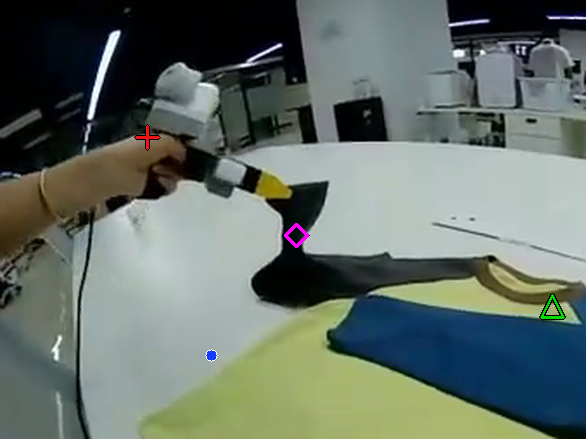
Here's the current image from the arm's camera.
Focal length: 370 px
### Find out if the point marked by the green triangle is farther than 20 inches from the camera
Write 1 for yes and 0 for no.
0

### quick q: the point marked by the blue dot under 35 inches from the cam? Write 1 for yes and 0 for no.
1

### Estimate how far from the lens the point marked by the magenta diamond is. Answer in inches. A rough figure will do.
Measured from the camera, the point marked by the magenta diamond is 17 inches away.

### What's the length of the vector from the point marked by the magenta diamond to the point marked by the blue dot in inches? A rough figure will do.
Measured in 3D, the distance from the point marked by the magenta diamond to the point marked by the blue dot is 7 inches.

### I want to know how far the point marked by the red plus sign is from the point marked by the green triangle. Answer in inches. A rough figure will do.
From the point marked by the red plus sign to the point marked by the green triangle it is 17 inches.

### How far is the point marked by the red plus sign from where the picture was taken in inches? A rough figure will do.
The point marked by the red plus sign has a depth from the camera of 13 inches.

